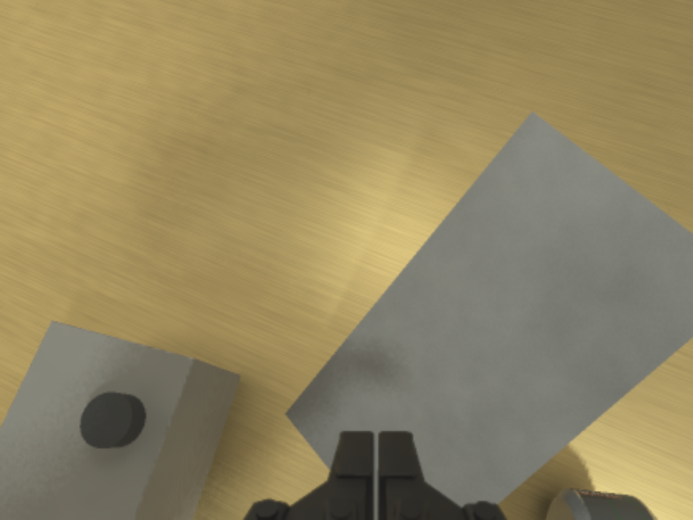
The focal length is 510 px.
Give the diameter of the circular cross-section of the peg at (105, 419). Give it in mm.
22

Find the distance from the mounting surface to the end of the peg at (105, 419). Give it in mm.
12

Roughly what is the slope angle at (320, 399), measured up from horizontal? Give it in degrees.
34

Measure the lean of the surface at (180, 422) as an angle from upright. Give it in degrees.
0

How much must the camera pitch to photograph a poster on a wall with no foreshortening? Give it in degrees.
70

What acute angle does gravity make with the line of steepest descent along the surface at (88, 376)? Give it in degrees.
90

